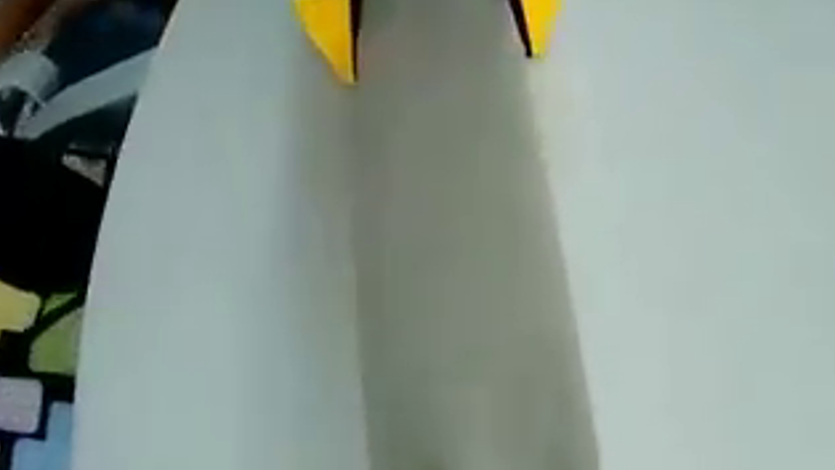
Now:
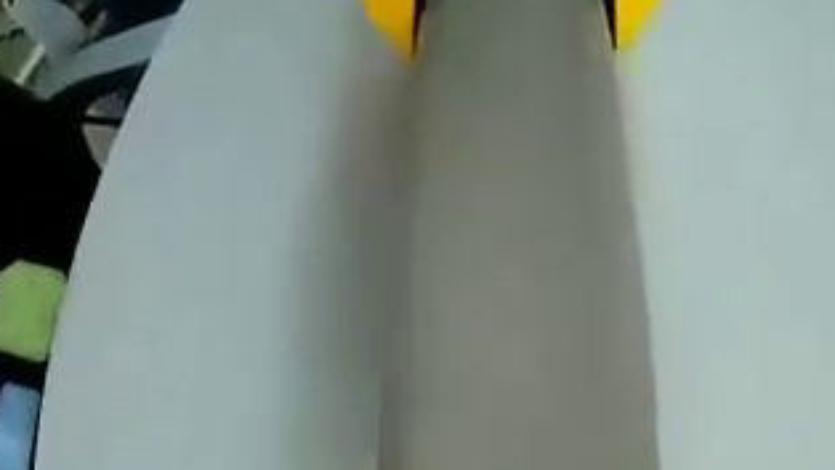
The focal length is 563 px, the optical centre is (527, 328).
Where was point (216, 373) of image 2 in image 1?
[236, 373]
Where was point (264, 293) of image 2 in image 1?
[271, 298]
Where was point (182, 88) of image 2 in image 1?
[167, 126]
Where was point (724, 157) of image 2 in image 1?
[662, 134]
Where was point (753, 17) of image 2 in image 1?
[678, 4]
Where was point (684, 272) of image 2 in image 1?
[636, 236]
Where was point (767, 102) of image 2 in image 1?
[696, 80]
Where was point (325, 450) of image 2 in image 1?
[343, 426]
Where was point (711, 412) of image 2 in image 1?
[674, 353]
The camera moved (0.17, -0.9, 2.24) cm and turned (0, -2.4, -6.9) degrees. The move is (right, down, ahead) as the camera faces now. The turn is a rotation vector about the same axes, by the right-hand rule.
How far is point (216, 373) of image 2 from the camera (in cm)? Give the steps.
In image 1: (236, 373)
Lens distortion: too large to triangulate
Depth by eye ≈ 14.1 cm
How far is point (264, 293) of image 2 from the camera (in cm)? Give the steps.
In image 1: (271, 298)
Lens distortion: too large to triangulate
Depth by eye ≈ 14.8 cm
